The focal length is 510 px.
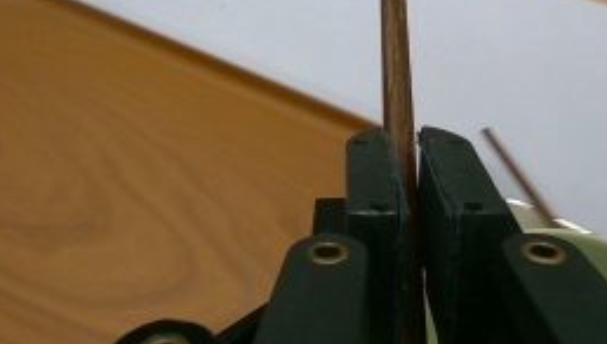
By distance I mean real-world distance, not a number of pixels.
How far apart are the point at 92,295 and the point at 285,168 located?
0.114m

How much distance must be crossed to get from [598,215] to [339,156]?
14.5 centimetres

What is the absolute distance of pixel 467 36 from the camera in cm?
36.0

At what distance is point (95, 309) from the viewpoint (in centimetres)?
25.0

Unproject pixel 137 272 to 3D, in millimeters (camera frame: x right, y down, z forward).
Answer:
(-79, 48, 260)

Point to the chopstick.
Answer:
[396, 34]

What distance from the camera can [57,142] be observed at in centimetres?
31.7

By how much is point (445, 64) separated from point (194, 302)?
0.222 meters

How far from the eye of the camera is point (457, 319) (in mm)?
79

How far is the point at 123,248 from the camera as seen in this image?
269 millimetres

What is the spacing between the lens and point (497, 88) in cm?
32.5

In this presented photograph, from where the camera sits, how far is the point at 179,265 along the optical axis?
26.1 cm

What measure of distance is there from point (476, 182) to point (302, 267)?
3.4 centimetres

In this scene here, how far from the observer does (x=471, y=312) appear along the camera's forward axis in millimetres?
79

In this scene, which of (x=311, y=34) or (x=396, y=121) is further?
(x=311, y=34)

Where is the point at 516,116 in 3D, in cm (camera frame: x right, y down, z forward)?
(13.5, -3.5, 30.9)

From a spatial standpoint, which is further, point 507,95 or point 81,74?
point 81,74

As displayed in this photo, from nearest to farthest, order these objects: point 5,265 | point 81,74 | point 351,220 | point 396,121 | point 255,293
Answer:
point 351,220 < point 396,121 < point 255,293 < point 5,265 < point 81,74
